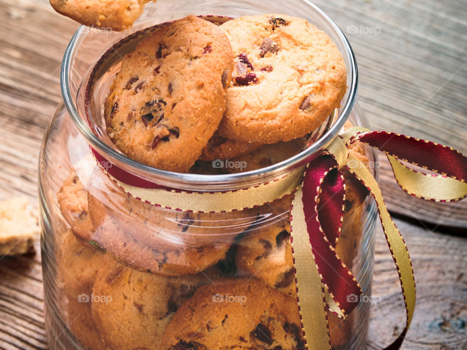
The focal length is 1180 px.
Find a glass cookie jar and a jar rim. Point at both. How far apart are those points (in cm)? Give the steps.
Glass cookie jar: at (187, 254), depth ≈ 45.3 cm
Jar rim: at (210, 179), depth ≈ 42.6 cm
Gap across the image ≈ 3.1 cm
Depth gap = 45.3 - 42.6 = 2.7 cm
Total distance = √(gap across the image² + depth gap²) = √(3.1² + 2.7²) = 4.1 cm
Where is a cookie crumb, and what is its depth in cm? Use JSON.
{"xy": [1, 232], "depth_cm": 56.4}
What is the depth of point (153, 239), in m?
0.458
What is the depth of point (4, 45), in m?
0.667
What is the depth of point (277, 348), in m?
0.469
